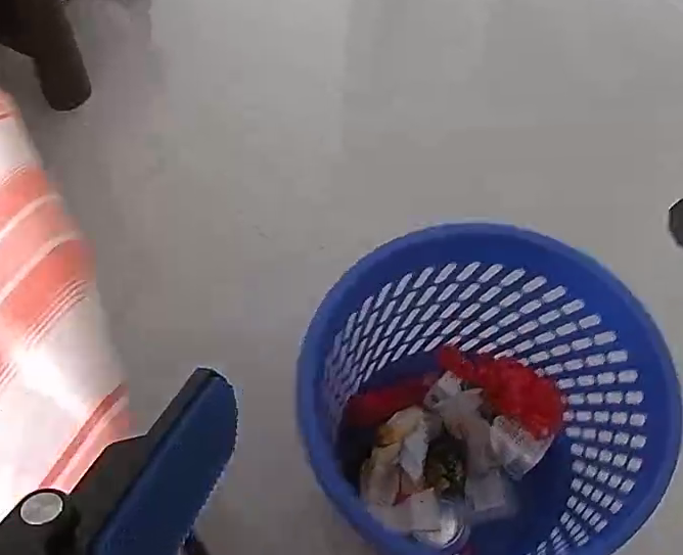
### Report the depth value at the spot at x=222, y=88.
It's roughly 0.878 metres from the lens.

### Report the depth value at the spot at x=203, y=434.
It's roughly 0.104 metres from the lens.

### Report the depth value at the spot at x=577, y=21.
It's roughly 1.037 metres from the lens.

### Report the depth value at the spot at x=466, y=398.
It's roughly 0.549 metres from the lens.

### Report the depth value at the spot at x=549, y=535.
It's roughly 0.491 metres from the lens.

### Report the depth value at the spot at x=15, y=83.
It's roughly 0.875 metres from the lens.

